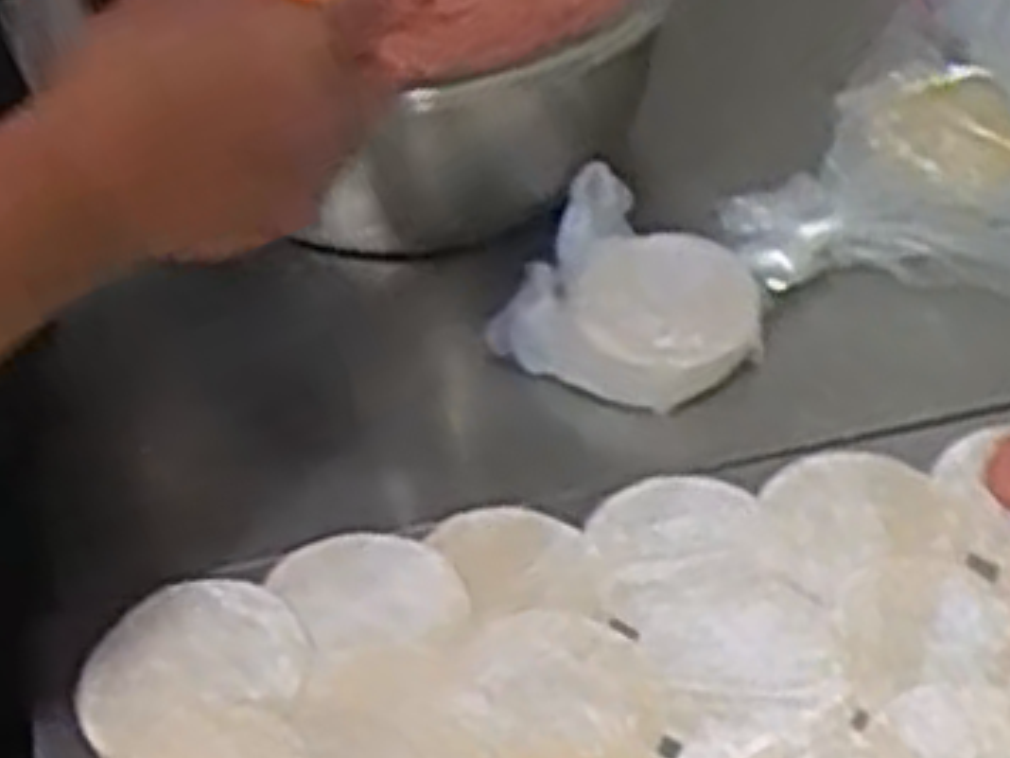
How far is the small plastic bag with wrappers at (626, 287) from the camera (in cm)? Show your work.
Edge pixels: (557, 230), (763, 350)
Actual size ≈ 10.8 cm
Size in pixels = √((763 − 557)² + (350 − 230)²) = 238 px
Focal length ≈ 1750 px
Distance from the camera = focal length × actual size ÷ size in pixels = 1750 × 10.8 ÷ 238 = 79.4 cm
